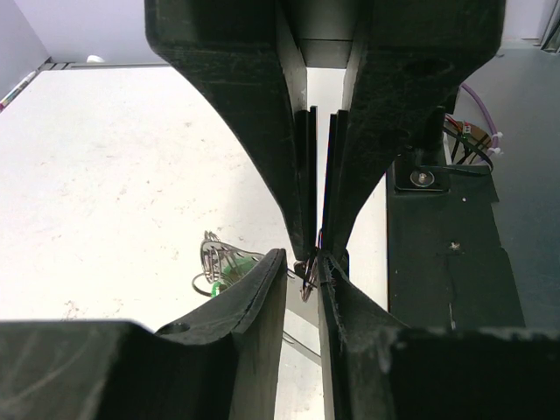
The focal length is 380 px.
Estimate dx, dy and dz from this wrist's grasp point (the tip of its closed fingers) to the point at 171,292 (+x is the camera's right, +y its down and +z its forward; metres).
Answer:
(-0.130, 0.075, 0.291)

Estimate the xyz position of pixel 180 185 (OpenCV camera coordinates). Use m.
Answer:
(-0.139, -0.035, 0.551)

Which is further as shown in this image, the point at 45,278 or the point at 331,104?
the point at 331,104

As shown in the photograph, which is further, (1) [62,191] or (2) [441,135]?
(1) [62,191]

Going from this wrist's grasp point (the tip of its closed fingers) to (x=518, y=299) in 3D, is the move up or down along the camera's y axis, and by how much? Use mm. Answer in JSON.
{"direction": "down", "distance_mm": 73}

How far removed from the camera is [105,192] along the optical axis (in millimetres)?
566

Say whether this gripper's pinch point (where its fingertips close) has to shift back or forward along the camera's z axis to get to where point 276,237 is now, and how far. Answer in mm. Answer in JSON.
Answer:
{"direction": "forward", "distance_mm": 318}

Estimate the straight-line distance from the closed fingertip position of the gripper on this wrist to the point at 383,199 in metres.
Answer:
0.354

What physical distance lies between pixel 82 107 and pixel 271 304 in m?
0.747

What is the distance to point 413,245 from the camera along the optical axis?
1.399 ft

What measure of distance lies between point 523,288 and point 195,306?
0.352 meters

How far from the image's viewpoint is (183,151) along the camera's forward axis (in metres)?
0.598

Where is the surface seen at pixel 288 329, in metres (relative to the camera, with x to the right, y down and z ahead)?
(0.009, 0.123, 0.389)

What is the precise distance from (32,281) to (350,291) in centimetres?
50.3

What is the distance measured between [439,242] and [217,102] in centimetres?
39.4

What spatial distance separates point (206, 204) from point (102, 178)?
0.594ft

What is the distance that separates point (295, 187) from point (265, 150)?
0.018 meters

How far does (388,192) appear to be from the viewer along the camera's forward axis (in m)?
0.484

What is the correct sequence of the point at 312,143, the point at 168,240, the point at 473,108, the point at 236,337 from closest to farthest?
the point at 236,337 → the point at 312,143 → the point at 168,240 → the point at 473,108

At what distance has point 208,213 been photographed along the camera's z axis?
1.668 ft

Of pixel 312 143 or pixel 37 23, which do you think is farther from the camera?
pixel 37 23

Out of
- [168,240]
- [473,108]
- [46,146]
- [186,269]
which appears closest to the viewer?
[186,269]

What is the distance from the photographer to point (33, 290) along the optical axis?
0.473 m

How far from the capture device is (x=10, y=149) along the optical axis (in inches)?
26.38

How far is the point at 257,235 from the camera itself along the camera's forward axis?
1.553 feet

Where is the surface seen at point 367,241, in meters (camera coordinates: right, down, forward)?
(0.104, 0.038, 0.442)

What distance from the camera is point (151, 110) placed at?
2.241ft
